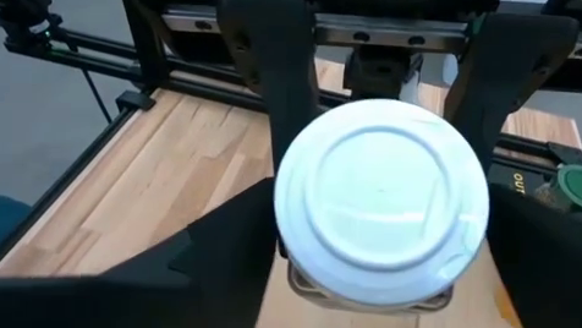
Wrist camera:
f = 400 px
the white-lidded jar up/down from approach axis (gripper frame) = Up by 16 mm.
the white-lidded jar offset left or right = Left by 3 mm.
